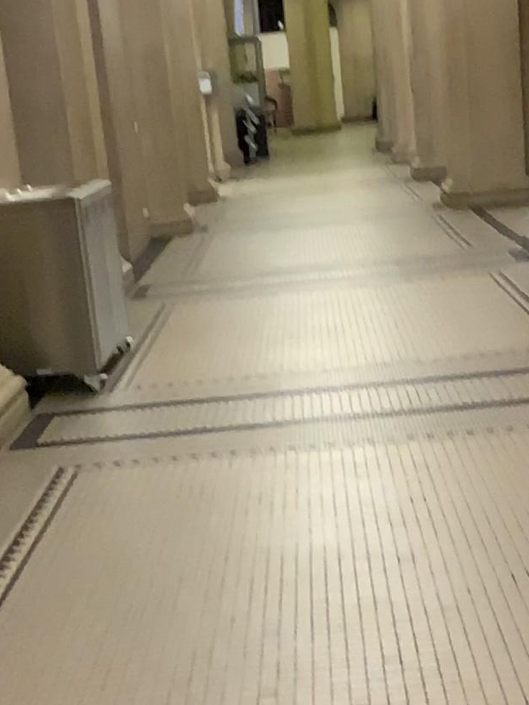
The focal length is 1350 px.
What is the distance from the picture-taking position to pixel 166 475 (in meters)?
4.95

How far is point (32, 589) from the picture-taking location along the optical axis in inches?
157

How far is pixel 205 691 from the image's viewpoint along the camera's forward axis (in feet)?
10.5

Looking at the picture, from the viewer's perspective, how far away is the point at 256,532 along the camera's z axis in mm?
4253
